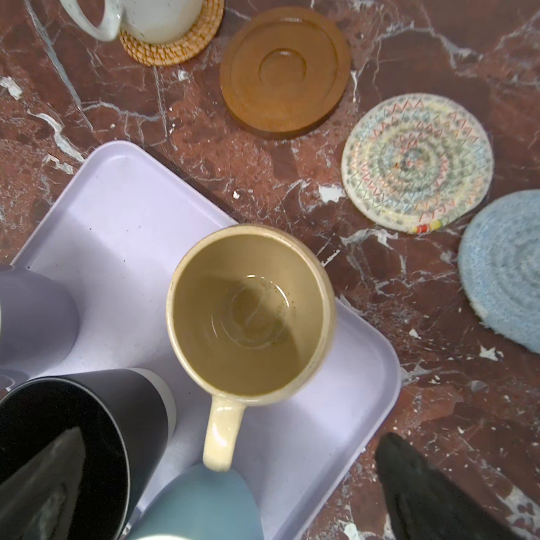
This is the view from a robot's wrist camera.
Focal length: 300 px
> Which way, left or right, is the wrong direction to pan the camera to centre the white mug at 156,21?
right
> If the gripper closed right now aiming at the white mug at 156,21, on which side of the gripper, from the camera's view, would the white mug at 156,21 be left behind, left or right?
left
